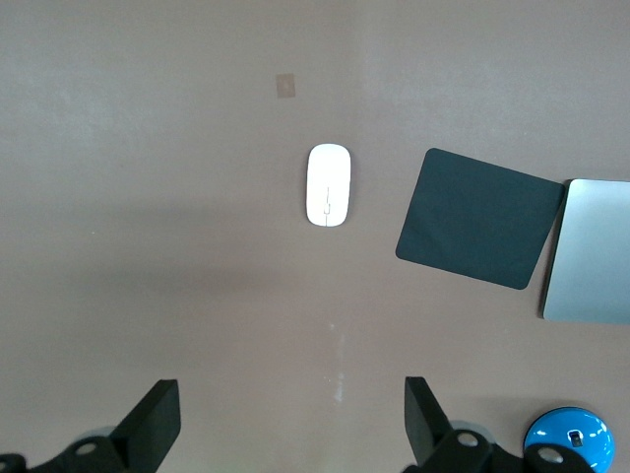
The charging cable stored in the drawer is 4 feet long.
Along the viewing direction, how far away is point (484, 105) (millimetres)? Leave out the unit.
Answer: 511
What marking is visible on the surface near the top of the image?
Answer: There is a small, faint brownish square on the surface.
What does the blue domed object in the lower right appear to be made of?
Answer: It appears to be made of shiny plastic.
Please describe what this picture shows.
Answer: The picture shows a plain surface viewed from above, with a white computer mouse, a dark mouse pad, part of a flat silvery-blue object resembling a closed laptop, a blue domed object, and black gripper fingers at the lower edge.
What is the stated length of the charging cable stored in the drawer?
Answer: 4 feet
What's the distance to the mouse near (328, 185) from the camera position (millimetres)? Leave out the unit.
Answer: 521
